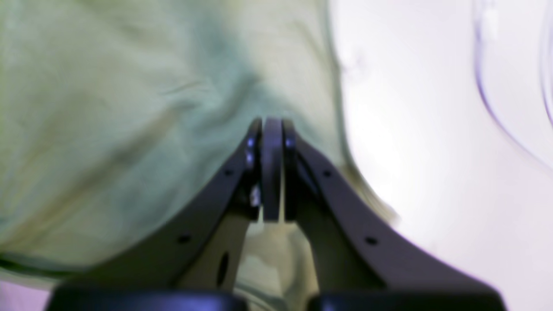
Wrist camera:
**Give me the depth of point (x=147, y=154). Answer in cm. Round it. Number only.**
20

**Report the point-to-point distance between point (x=147, y=152) and point (x=359, y=122). Answer in cm. Round it. Number only.**
17

**Report the point-to-point distance between point (x=213, y=117) and point (x=147, y=154). Answer in cm. Round it. Number only.**
7

**Tell me the distance from the viewpoint to point (x=359, y=122). Answer in cm. Round it. Number only.**
17

